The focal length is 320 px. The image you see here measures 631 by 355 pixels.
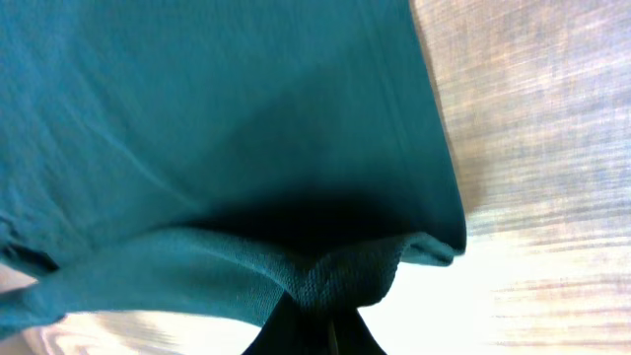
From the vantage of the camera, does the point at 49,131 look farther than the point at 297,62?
Yes

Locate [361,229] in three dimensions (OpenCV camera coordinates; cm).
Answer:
(2.6, 2.9, 17.3)

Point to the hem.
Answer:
(356, 271)

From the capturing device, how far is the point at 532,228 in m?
0.136

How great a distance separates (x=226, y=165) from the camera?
0.670ft

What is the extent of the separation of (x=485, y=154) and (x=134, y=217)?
10.95 inches

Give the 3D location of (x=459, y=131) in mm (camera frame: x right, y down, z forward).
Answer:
(63, -19, 136)

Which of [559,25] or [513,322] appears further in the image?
[513,322]

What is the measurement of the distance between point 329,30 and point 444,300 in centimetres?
14.7

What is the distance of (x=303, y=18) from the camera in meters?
0.148

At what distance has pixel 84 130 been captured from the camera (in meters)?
0.268

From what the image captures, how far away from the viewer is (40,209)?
0.371 meters

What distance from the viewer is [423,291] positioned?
172mm

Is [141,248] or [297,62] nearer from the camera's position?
[297,62]

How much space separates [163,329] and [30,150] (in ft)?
0.767

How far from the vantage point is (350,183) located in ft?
0.541

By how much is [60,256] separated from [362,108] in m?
0.440

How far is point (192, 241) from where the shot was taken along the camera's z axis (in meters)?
0.238
